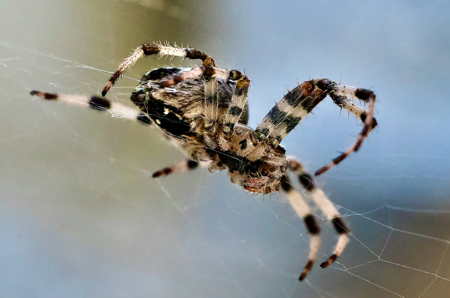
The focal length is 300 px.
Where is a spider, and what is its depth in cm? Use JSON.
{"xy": [227, 135], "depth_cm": 2.6}
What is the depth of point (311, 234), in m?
0.028
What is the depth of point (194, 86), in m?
0.025
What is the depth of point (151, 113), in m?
0.026
